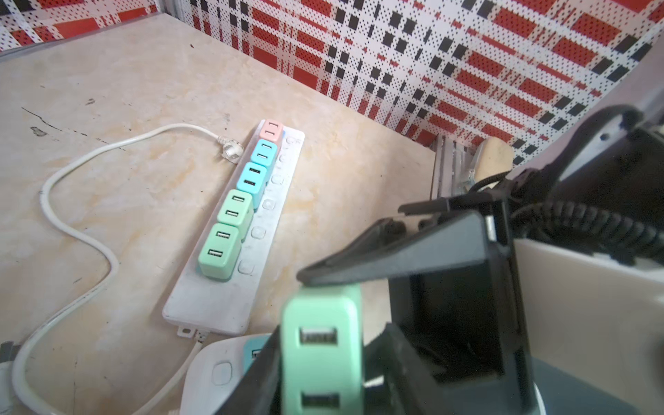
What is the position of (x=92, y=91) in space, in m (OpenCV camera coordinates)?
(-0.386, -0.167, 0.367)

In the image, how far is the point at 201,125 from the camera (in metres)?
0.392

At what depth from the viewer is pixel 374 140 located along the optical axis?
501 mm

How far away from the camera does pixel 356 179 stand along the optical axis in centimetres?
42.4

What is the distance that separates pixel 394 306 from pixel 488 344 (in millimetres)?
57

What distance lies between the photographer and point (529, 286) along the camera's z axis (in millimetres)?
108

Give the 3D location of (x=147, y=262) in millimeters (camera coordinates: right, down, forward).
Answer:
(-215, 61, 264)

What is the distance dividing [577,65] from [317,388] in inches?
24.72

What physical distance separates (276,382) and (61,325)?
28.3 centimetres

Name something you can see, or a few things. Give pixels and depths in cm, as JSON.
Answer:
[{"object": "long white power strip", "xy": [215, 309], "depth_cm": 23.2}, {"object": "plug", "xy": [320, 359], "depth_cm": 7.1}, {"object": "small white power strip", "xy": [215, 370], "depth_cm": 20.6}]

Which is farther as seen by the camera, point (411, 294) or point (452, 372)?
point (411, 294)

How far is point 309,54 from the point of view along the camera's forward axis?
1.845 feet

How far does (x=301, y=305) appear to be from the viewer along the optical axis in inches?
2.91

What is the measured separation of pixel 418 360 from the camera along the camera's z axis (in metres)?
0.073

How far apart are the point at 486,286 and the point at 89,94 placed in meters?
0.558

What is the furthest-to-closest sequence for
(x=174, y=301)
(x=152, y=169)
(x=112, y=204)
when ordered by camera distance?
(x=152, y=169), (x=112, y=204), (x=174, y=301)

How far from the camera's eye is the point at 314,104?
51.1 cm

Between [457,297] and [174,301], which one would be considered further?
[174,301]
